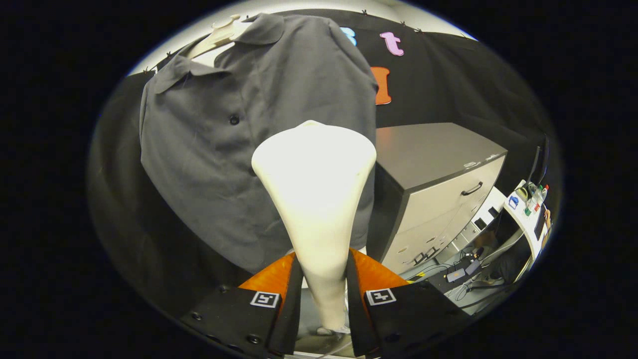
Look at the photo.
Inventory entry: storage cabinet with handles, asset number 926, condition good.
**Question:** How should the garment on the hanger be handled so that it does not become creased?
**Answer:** It should be lifted by its hanger and kept hanging freely rather than bunched up.

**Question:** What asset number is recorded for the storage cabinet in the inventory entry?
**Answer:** Asset number 926.

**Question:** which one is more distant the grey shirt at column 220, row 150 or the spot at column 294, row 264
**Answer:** grey shirt at column 220, row 150

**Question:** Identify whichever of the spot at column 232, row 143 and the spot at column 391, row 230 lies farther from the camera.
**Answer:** spot at column 391, row 230

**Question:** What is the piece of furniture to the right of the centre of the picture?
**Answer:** It is a cabinet with a dark handle on its light-coloured front.

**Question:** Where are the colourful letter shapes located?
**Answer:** The letter shapes are on the black curtain-like backdrop.

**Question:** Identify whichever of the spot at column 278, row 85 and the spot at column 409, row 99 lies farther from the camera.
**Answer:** spot at column 409, row 99

